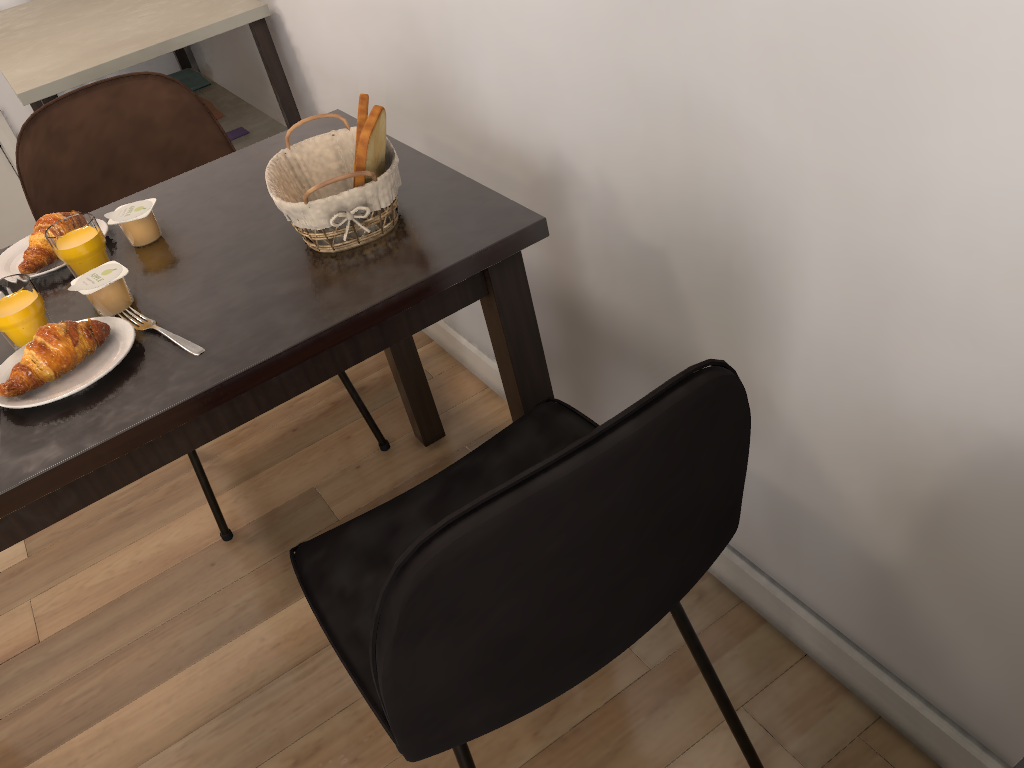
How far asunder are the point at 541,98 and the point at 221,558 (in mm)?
1163

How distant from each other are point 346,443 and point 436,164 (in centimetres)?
91.1

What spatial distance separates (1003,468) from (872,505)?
227mm

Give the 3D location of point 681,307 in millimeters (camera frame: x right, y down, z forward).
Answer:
(241, -109, 1255)

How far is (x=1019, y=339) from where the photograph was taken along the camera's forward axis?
80.1 cm

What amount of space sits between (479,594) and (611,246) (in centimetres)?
77.2

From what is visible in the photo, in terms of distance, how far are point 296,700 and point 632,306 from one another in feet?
2.928

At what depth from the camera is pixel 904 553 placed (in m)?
1.095

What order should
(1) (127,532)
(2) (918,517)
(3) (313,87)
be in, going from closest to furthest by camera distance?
1. (2) (918,517)
2. (1) (127,532)
3. (3) (313,87)

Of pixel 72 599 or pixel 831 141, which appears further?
pixel 72 599

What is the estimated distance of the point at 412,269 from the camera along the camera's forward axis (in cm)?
110.1

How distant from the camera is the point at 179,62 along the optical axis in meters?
3.141

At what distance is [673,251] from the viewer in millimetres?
1204

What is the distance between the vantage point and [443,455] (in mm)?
1966

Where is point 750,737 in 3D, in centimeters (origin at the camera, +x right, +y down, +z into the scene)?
(35.7, 53.0, 132.4)

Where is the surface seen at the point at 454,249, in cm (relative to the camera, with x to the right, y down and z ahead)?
(-7.3, -17.0, 111.9)

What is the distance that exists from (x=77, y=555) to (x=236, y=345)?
118.9 cm

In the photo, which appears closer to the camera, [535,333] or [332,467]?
[535,333]

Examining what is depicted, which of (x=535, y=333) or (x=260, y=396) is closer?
(x=260, y=396)

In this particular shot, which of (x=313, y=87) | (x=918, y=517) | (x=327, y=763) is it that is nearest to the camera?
(x=918, y=517)

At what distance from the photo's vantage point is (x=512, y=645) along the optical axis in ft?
2.482

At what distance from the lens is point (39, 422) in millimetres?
1001

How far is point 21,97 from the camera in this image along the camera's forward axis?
6.350 ft
